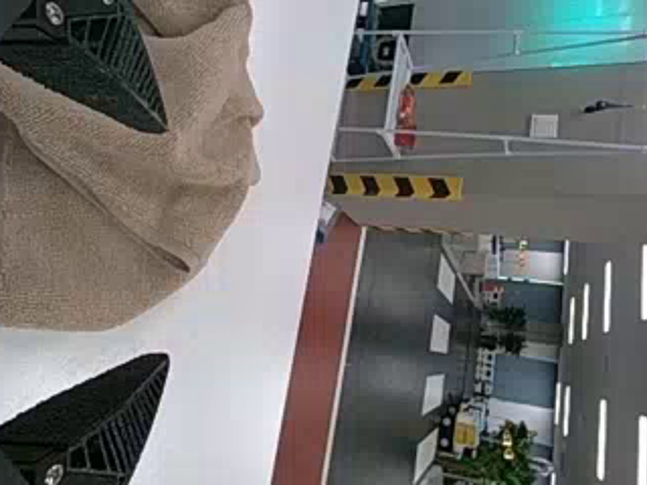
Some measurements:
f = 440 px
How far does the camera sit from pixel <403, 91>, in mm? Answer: 2192 mm.
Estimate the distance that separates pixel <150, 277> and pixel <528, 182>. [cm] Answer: 210.6 cm.
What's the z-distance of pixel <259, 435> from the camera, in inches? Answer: 22.0 in.
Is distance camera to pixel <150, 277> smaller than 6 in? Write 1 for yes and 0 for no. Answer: 0
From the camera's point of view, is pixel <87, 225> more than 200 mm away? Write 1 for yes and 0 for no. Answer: 1
